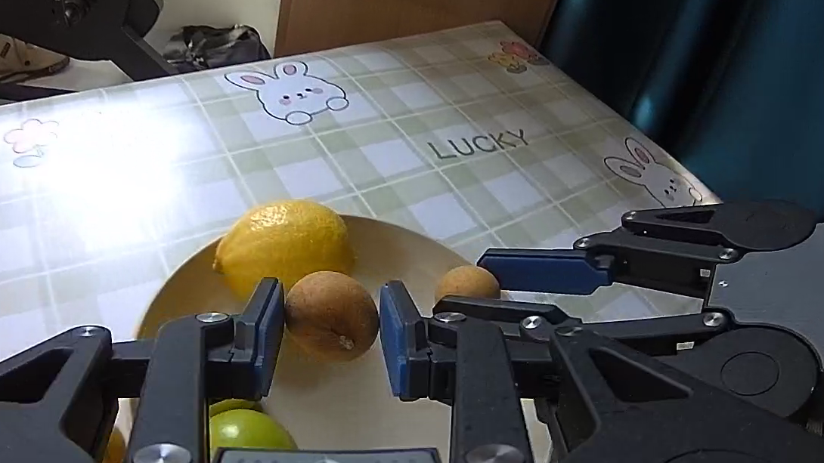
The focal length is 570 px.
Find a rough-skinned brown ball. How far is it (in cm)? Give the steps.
Position in the image: (333, 314)
Edge pixels: (331, 271), (331, 361)
Size in the image = 361 - 271 = 90 px
Real size ≈ 2.4 cm
Distance = focal length · real size / size in the image = 570 · 2.4 / 90 = 15.2 cm
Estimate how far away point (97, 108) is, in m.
0.382
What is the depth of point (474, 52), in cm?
53.8
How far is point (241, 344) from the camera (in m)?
0.107
